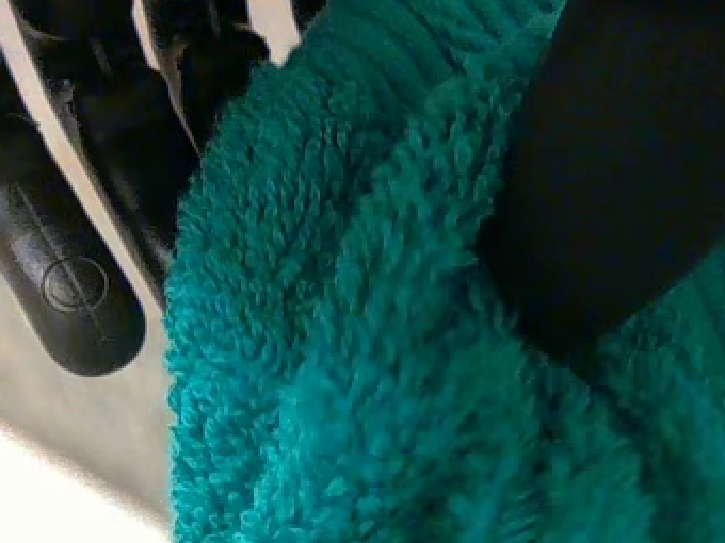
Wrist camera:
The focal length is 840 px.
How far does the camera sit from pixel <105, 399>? 52.6 centimeters
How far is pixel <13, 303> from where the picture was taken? 52.1 centimeters
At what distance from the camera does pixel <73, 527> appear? 49.3 centimeters
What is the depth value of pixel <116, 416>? 52.6 centimeters
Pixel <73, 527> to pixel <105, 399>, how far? 8.3 centimeters
